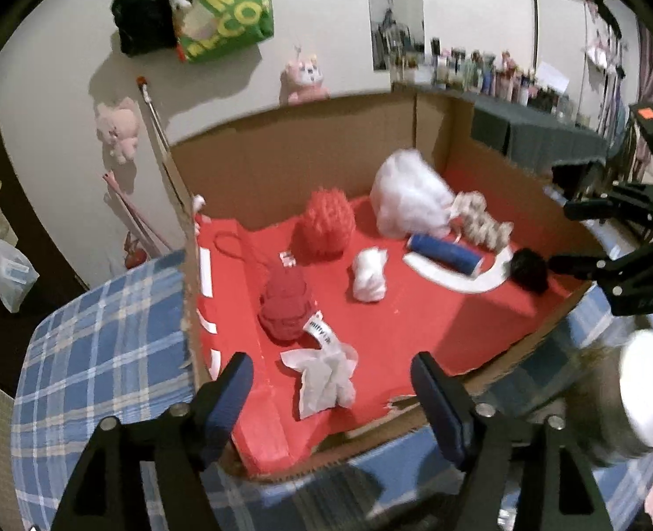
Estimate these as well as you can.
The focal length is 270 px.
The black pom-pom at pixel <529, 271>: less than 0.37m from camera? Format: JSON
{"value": true}
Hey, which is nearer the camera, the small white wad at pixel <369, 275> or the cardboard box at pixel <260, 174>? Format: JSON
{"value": "small white wad"}
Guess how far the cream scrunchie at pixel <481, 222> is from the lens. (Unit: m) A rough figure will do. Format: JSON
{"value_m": 0.26}
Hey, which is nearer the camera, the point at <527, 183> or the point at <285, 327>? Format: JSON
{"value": "point at <285, 327>"}
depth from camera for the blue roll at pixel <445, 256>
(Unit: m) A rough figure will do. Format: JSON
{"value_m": 0.24}
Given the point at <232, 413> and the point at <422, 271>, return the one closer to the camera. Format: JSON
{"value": "point at <232, 413>"}
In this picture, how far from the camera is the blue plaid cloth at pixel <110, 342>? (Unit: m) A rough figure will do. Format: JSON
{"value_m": 0.22}
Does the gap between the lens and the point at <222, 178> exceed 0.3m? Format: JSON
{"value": false}
